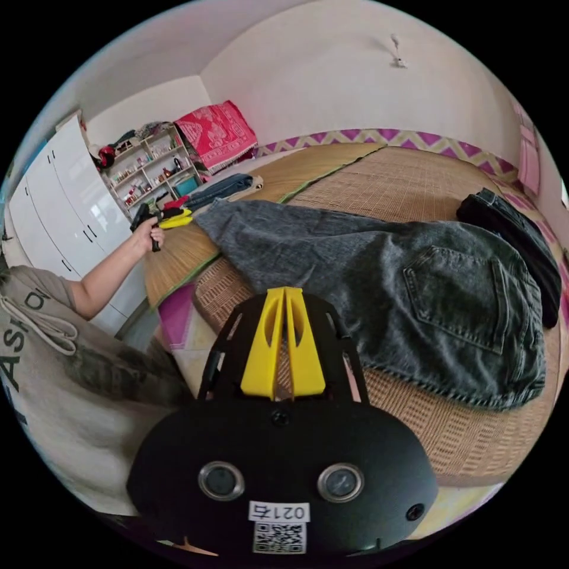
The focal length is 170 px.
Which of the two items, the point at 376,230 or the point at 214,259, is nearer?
the point at 376,230

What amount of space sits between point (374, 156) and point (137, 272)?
303.1 cm

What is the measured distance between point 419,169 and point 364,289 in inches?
38.20

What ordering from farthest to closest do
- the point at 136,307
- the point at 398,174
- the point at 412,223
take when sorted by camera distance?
the point at 136,307 > the point at 398,174 > the point at 412,223

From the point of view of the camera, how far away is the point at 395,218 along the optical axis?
1.349 ft

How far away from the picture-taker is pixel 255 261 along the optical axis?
1.353 feet

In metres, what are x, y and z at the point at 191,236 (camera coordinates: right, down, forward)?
(-0.451, -0.248, 0.699)

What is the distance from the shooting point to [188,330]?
369mm

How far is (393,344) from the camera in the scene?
200 millimetres

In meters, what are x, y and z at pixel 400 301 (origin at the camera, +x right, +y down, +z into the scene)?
(0.187, 0.020, 0.243)

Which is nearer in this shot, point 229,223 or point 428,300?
point 428,300

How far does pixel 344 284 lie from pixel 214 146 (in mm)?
2939

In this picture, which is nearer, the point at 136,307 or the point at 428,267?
the point at 428,267

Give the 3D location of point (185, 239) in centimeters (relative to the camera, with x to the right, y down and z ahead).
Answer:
(-48.1, -23.3, 69.6)

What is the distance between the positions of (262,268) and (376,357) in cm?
30.0

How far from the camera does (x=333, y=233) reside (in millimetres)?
419

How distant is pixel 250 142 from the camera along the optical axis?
6.958ft

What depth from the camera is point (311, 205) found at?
566 millimetres

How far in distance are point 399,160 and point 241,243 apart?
3.948 feet

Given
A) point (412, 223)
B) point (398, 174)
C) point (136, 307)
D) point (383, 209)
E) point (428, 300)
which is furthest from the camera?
point (136, 307)

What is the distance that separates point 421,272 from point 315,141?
2.428 metres

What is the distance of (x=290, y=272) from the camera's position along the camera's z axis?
1.191 feet

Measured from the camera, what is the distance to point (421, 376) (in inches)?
6.57
